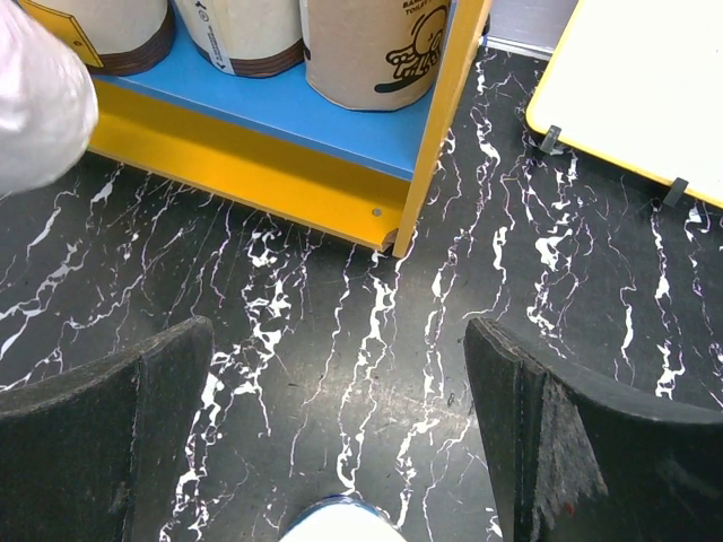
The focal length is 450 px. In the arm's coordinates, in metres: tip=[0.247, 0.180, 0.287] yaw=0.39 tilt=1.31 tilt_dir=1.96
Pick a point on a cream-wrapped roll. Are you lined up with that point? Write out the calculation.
Cream-wrapped roll: pixel (49, 106)
Going straight down, the gripper lands at: (345, 420)
Offset right in the image ≈ -0.167 m
Offset up in the image ≈ 0.146 m
Image right, in the arm's axes = (cos(yaw), sin(yaw)) = (cos(0.39), sin(0.39)) = (0.925, 0.380)
Image up, in the arm's axes = (-sin(yaw), cos(yaw)) = (-0.380, 0.925)
Move = offset right · image right + offset up · image up = -0.167 · (0.925, 0.380) + 0.146 · (-0.380, 0.925) = (-0.210, 0.072) m
Target = tip + move = (0.247, 0.180) + (-0.210, 0.072) = (0.037, 0.252) m
Length of the move = √((-0.210)² + 0.072²) = 0.222 m
Lined up (within 0.02 m)? 0.222 ≥ 0.02, so no
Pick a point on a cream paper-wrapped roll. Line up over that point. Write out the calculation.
Cream paper-wrapped roll: pixel (250, 38)
Going straight down, the gripper lands at: (345, 420)
Offset right in the image ≈ -0.069 m
Offset up in the image ≈ 0.247 m
Image right, in the arm's axes = (cos(yaw), sin(yaw)) = (cos(0.39), sin(0.39)) = (0.925, 0.380)
Image up, in the arm's axes = (-sin(yaw), cos(yaw)) = (-0.380, 0.925)
Move = offset right · image right + offset up · image up = -0.069 · (0.925, 0.380) + 0.247 · (-0.380, 0.925) = (-0.158, 0.202) m
Target = tip + move = (0.247, 0.180) + (-0.158, 0.202) = (0.089, 0.382) m
Length of the move = √((-0.158)² + 0.202²) = 0.256 m
Lined up to begin with (within 0.02 m)? 0.256 ≥ 0.02, so no
